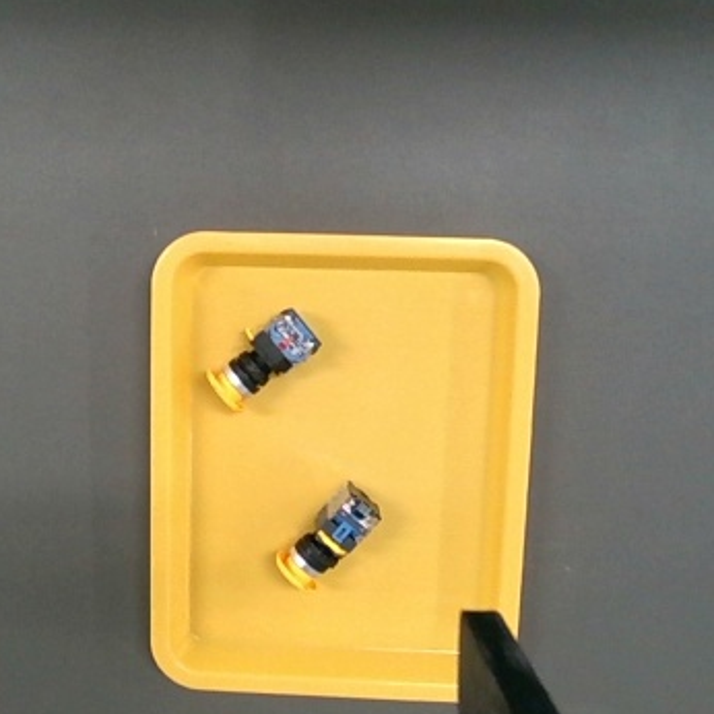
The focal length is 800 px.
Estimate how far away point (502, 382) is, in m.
0.576
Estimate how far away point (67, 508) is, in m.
0.612
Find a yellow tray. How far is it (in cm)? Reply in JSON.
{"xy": [409, 407], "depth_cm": 58.7}
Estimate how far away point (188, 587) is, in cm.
60.9
